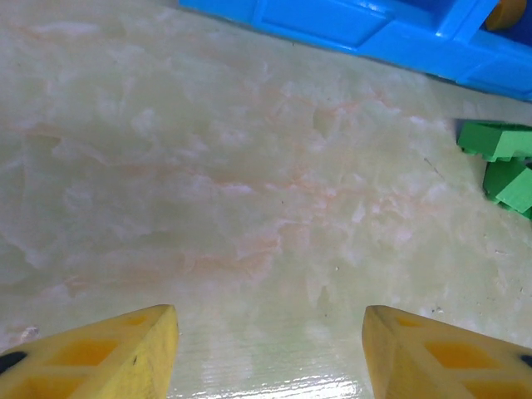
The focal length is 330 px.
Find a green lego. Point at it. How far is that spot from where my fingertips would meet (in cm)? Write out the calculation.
Where the fingertips would meet: pixel (269, 301), depth ≈ 9.5 cm
Green lego: pixel (507, 184), depth ≈ 23.8 cm
Ahead = object depth - fingertip depth = 23.8 - 9.5 = 14.3 cm
Right of the fingertips ≈ 17.7 cm
Down from the fingertips ≈ -4.0 cm
Total distance = √(ahead² + right² + down²) = √(14.3² + 17.7² + (-4.0)²) = 23.1 cm
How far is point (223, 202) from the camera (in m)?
0.187
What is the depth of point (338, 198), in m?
0.213
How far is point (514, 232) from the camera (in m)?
0.264
